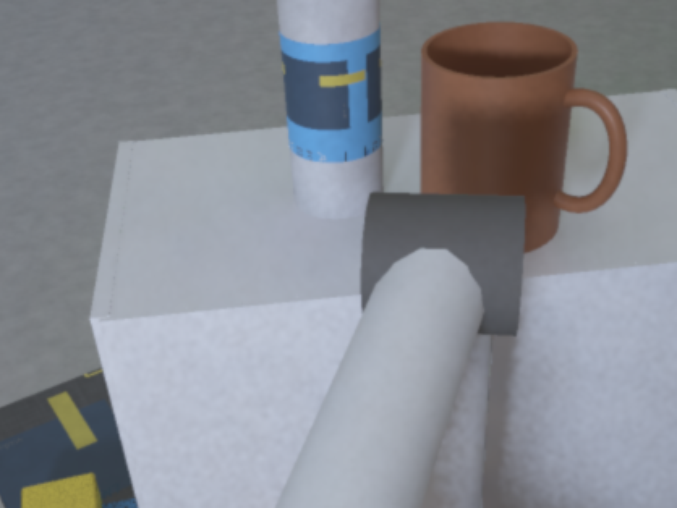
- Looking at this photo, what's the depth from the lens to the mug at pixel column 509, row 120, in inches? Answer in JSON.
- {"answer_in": 20.6}
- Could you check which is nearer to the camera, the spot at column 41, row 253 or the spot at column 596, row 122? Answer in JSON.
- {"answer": "spot at column 596, row 122"}
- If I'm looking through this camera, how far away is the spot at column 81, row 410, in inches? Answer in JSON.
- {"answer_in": 38.8}
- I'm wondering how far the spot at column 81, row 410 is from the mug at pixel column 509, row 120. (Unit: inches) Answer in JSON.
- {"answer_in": 24.9}
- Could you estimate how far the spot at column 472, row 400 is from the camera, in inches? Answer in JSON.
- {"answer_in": 15.7}
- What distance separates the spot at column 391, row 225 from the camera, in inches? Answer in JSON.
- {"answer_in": 14.1}
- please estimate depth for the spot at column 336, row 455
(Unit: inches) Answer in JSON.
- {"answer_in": 11.0}
